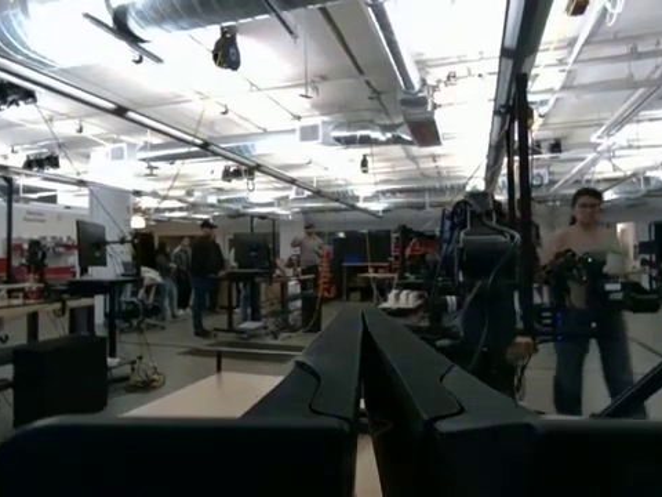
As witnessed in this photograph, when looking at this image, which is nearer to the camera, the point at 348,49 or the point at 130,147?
the point at 348,49

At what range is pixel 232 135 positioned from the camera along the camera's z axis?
17.146 ft

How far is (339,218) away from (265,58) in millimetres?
2061

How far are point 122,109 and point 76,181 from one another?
4.031 ft

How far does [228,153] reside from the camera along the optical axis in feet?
16.981

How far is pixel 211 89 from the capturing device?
4.197 m

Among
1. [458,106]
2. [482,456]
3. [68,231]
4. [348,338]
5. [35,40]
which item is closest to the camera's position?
[482,456]

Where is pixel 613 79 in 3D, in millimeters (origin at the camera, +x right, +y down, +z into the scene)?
(2545, -1526, 4031)

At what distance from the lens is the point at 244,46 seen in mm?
3546

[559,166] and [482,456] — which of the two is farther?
[559,166]

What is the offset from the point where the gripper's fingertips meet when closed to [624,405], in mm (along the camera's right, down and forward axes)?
(425, 212, 548)

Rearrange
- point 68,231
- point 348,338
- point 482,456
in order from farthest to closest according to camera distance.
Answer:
point 68,231, point 348,338, point 482,456

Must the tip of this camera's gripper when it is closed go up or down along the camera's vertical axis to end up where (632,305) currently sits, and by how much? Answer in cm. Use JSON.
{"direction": "down", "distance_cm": 18.0}

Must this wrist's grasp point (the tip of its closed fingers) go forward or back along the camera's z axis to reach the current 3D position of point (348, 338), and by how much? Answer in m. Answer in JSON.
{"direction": "back", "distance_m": 0.024}

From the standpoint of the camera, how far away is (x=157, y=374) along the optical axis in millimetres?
3709

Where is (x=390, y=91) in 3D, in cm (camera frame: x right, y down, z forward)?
(57.7, -151.2, 432.9)

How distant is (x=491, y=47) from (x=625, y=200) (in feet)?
7.879

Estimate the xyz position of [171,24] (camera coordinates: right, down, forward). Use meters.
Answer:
(-0.950, -1.335, 2.646)

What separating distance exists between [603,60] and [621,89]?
55.4 cm

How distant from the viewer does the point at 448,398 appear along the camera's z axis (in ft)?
0.208

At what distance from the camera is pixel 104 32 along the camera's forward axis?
280.2cm

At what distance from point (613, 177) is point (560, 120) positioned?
81.8 cm

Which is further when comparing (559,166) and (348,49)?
(559,166)

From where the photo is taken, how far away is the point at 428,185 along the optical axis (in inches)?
204.63

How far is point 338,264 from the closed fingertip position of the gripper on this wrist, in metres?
4.835

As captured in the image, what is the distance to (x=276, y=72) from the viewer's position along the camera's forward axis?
3.966 m

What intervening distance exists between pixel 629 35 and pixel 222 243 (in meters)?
4.216
